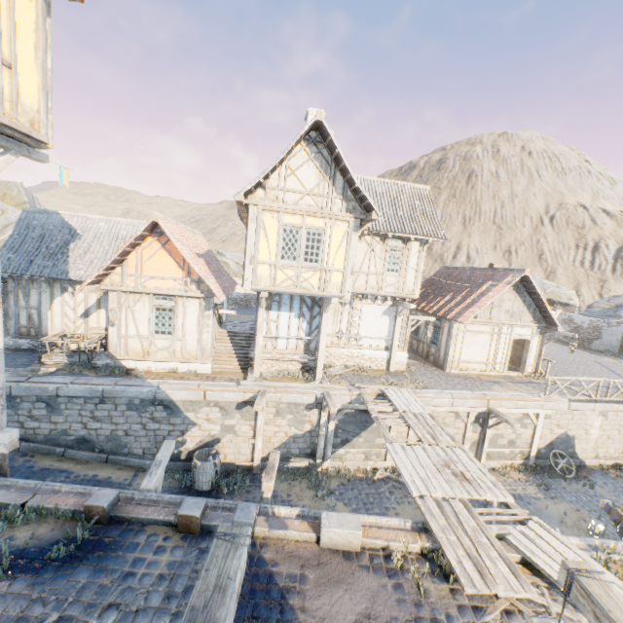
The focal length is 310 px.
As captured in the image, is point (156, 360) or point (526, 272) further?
point (526, 272)

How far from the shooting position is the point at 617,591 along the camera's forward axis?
223 cm

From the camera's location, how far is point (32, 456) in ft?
35.9

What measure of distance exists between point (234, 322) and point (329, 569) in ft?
45.7

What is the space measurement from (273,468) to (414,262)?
39.0ft

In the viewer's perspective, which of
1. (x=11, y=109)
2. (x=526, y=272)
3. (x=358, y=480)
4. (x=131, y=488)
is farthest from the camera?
(x=526, y=272)

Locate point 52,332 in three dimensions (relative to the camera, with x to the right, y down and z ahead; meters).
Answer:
(-12.14, 0.98, 14.58)

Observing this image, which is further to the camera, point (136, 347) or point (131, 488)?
point (136, 347)

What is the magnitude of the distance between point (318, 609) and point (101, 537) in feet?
12.8

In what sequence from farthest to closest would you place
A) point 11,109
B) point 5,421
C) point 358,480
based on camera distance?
1. point 358,480
2. point 5,421
3. point 11,109

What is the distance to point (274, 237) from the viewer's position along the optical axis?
37.3ft

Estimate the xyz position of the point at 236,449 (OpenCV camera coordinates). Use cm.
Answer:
(-301, 549, 1242)

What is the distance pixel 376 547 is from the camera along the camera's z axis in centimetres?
584

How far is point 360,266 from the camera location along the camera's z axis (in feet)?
50.0

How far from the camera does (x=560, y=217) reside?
6206 centimetres

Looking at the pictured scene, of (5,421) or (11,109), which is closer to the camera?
(11,109)

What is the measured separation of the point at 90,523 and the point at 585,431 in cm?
1990

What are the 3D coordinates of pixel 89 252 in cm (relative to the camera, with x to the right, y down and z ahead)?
(-1067, -283, 1495)

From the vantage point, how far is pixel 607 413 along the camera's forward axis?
15211 mm

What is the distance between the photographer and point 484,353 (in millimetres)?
17688

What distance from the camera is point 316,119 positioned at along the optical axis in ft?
33.1

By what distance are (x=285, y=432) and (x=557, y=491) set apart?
11857 millimetres

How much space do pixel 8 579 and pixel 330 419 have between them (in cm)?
968
